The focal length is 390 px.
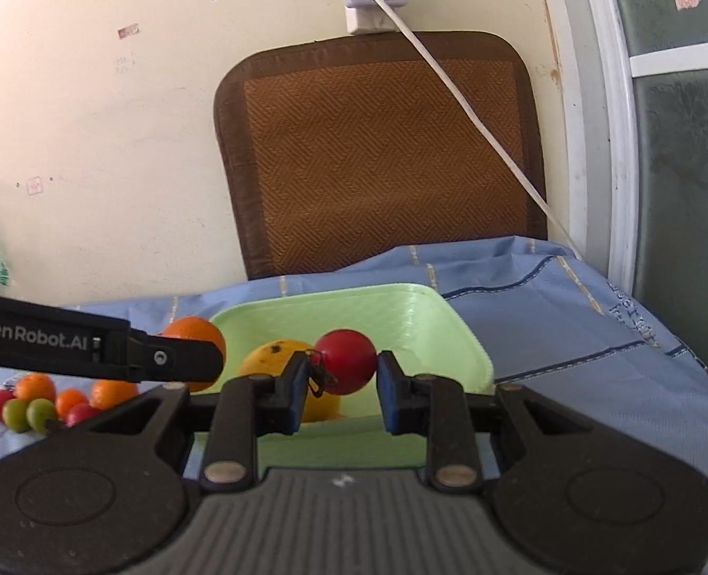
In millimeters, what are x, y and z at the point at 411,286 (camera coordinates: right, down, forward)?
(44, -1, 302)

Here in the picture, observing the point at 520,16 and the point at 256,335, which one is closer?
the point at 256,335

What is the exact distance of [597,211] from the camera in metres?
0.422

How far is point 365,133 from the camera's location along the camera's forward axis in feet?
1.341

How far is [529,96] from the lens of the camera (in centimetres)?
40.9

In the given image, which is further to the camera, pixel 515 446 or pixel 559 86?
pixel 559 86

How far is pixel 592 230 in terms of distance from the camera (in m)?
0.432

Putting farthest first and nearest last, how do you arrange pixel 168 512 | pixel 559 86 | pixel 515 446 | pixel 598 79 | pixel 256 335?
pixel 559 86, pixel 598 79, pixel 256 335, pixel 515 446, pixel 168 512

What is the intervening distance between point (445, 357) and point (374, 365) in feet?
0.392

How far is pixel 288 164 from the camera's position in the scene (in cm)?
41.5

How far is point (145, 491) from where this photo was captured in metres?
0.048

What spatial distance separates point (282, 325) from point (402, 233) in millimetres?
202

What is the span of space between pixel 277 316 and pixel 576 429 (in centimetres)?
26.5

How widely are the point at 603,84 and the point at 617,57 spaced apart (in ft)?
0.248

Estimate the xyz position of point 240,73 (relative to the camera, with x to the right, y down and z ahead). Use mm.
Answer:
(-123, -234, 370)

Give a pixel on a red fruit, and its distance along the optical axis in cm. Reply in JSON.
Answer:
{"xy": [348, 361], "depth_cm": 13.6}

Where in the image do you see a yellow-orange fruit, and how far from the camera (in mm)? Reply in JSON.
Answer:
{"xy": [271, 356], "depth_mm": 204}

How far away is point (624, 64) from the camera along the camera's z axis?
0.289 m

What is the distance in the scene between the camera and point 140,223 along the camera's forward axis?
0.445 meters
